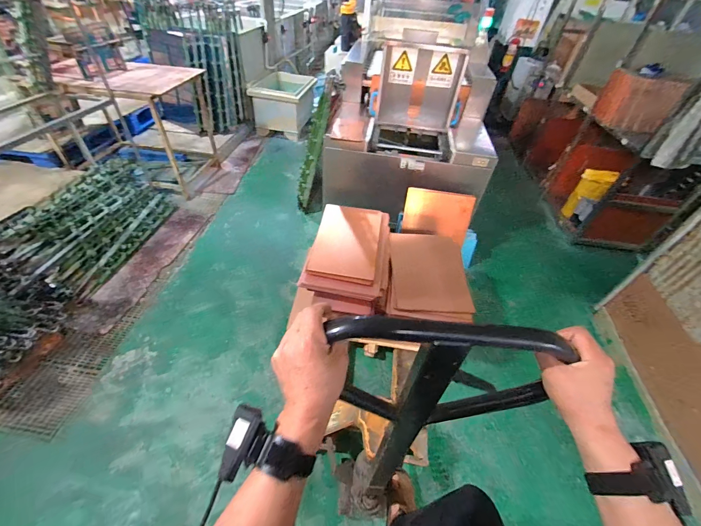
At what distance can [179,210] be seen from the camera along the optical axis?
241.4 centimetres

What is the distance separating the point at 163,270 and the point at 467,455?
2.06 meters

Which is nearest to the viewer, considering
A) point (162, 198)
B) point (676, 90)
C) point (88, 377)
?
point (88, 377)

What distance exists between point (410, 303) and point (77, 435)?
1590 mm

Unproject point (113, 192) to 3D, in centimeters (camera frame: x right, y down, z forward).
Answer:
(-174.7, -51.8, 221.5)

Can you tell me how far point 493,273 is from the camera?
215.7 centimetres

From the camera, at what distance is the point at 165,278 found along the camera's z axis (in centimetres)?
194.6

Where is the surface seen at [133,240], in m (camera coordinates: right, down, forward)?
(-1.484, -0.152, 2.057)

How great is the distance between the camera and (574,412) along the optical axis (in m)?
0.37

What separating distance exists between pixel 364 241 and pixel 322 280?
33.2 centimetres

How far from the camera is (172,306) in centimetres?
181.8

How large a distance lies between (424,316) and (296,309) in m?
0.68

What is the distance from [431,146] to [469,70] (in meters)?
0.73

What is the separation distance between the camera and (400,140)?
2.23 metres

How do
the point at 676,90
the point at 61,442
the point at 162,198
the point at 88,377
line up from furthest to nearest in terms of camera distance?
1. the point at 162,198
2. the point at 676,90
3. the point at 88,377
4. the point at 61,442

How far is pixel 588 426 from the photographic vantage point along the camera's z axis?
1.181 feet

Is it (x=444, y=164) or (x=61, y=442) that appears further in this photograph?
(x=444, y=164)

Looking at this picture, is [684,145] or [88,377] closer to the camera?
[88,377]

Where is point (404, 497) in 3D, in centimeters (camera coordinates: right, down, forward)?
(17.7, 76.5, 98.0)

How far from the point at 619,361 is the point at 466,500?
1.84 m

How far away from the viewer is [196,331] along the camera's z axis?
1709 millimetres

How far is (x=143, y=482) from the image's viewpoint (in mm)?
1186
